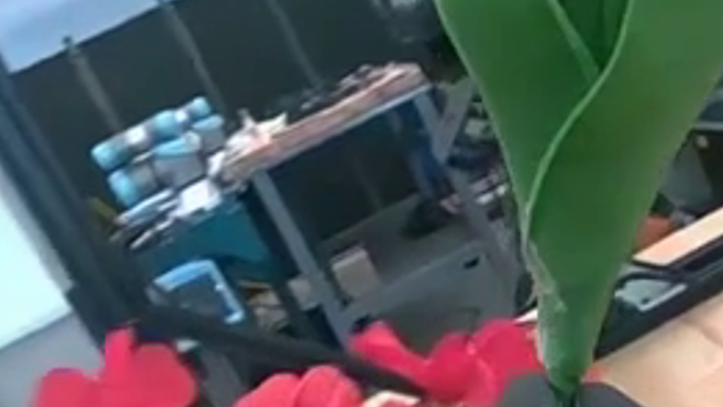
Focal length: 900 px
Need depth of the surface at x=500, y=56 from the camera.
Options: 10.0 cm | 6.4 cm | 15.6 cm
10.0 cm
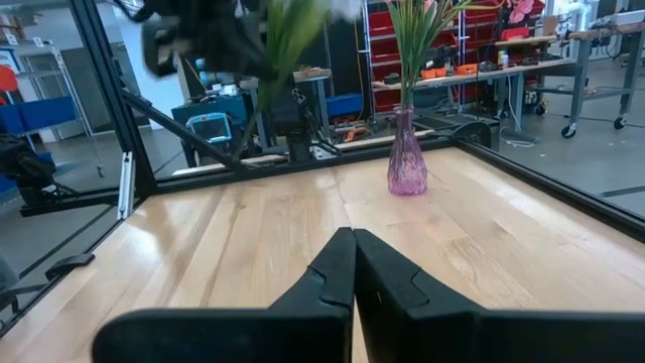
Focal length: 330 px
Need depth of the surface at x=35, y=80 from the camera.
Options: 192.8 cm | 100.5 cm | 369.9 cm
369.9 cm
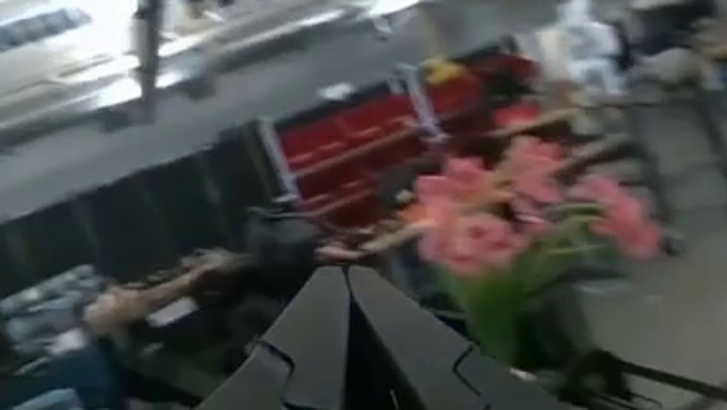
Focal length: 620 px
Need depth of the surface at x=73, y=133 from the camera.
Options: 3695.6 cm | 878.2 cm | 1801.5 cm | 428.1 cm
428.1 cm
